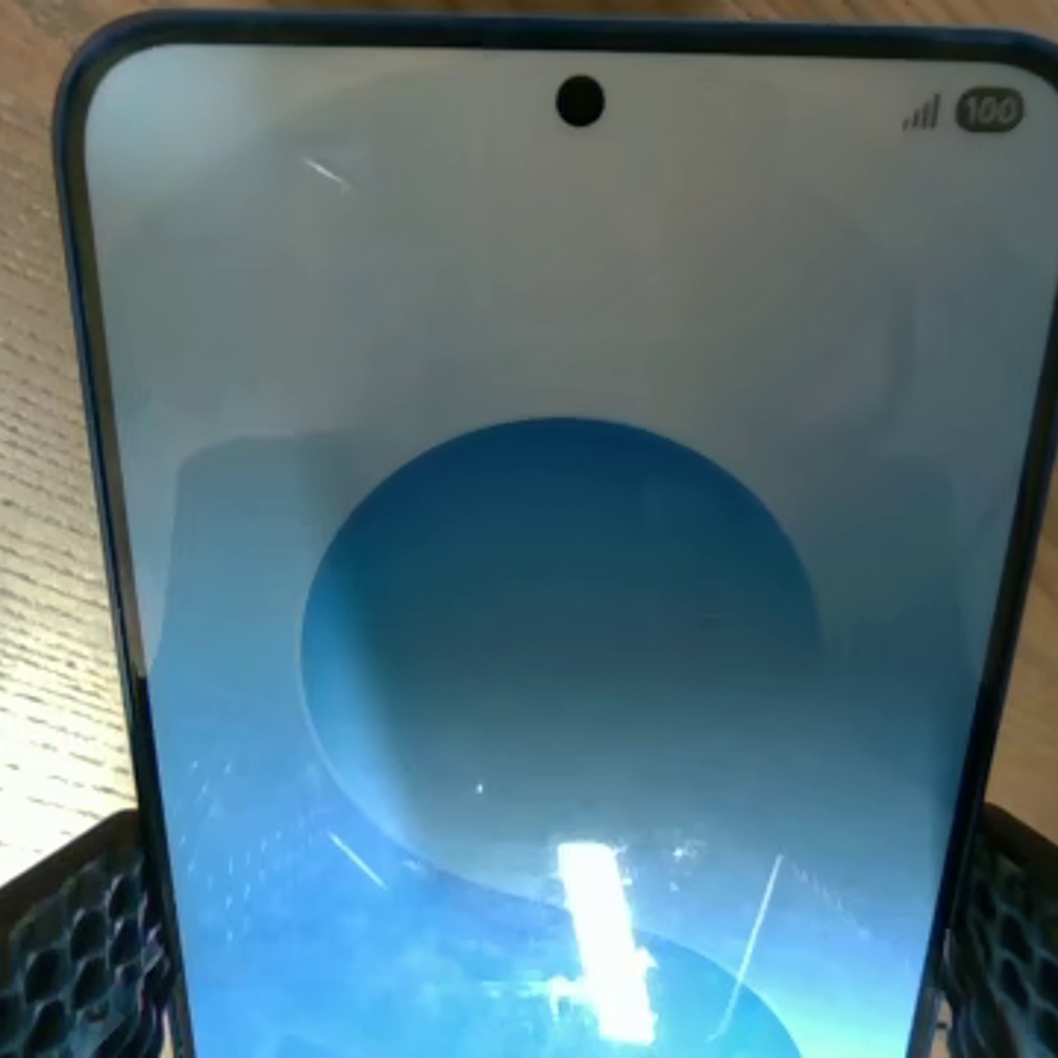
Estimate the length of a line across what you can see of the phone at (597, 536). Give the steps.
Actual span: about 7.4 cm
Edge pixels: (104, 536), (1035, 536)
Span in the image = 1035 - 104 = 931 px
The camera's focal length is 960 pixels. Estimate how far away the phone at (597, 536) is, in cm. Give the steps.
Depth = focal length * actual span / span in the image = 960 * 7.4 / 931 = 7.6 cm
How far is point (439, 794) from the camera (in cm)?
8.3
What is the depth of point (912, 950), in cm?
8.8
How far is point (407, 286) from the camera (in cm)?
7.0
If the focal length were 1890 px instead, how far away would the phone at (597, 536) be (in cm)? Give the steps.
Depth = focal length * actual span / span in the image = 1890 * 7.4 / 931 = 15.0 cm
